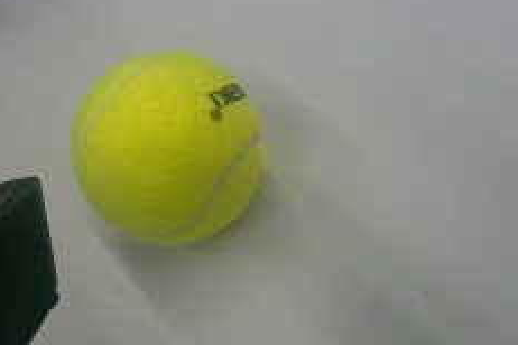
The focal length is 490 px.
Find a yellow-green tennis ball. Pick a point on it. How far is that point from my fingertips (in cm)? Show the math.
Where the fingertips would meet: pixel (295, 238), depth ≈ 11.2 cm
Yellow-green tennis ball: pixel (167, 126), depth ≈ 14.1 cm
Forward = object depth − fingertip depth = 14.1 − 11.2 = 2.9 cm
Right of the fingertips ≈ -3.5 cm
Down from the fingertips ≈ -3.0 cm
Total distance = √(forward² + right² + down²) = √(2.9² + (-3.5)² + (-3.0)²) = 5.4 cm
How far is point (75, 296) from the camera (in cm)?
18.9
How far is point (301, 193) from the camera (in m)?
0.188
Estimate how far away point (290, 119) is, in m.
0.207
